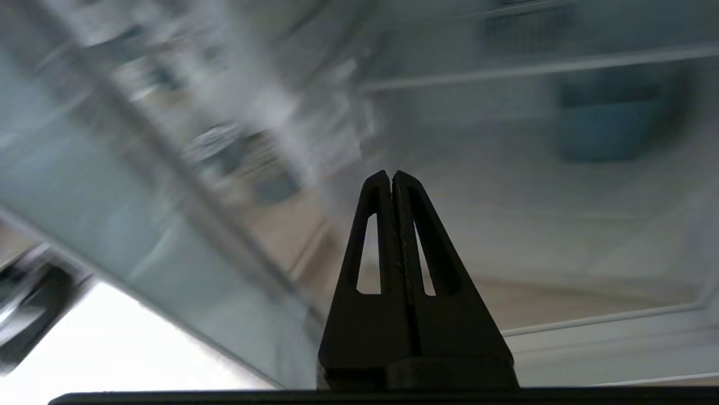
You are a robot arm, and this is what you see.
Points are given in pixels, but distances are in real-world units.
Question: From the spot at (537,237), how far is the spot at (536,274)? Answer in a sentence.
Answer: I get 0.037 metres.

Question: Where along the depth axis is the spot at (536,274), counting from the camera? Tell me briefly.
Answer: Estimated at 0.345 metres.

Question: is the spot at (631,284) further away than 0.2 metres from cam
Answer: Yes.

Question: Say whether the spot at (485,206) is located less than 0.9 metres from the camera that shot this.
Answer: Yes.

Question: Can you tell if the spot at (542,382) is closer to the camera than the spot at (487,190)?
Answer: Yes.

